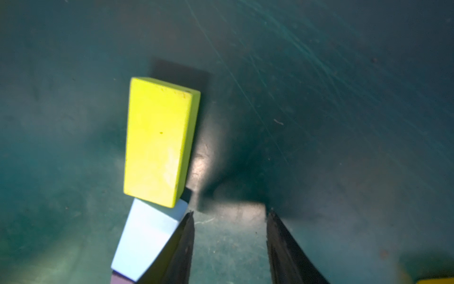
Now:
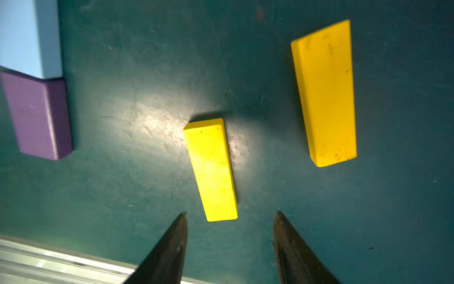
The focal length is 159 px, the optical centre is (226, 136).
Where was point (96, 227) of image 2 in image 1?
out of view
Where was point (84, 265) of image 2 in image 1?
out of view
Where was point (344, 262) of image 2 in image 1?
out of view
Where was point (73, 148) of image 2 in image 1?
out of view
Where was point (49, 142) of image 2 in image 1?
out of view
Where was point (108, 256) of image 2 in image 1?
out of view
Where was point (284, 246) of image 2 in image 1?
on the gripper
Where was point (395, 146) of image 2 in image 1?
out of view
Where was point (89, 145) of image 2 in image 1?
out of view
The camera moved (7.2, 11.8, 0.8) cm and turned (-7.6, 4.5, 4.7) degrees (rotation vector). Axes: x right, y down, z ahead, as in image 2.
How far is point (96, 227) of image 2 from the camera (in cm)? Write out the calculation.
Same point in image 1: out of view, so can't triangulate
Depth ≈ 17.6 cm
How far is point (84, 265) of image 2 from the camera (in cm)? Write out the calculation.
Same point in image 1: out of view, so can't triangulate
Depth ≈ 20.2 cm
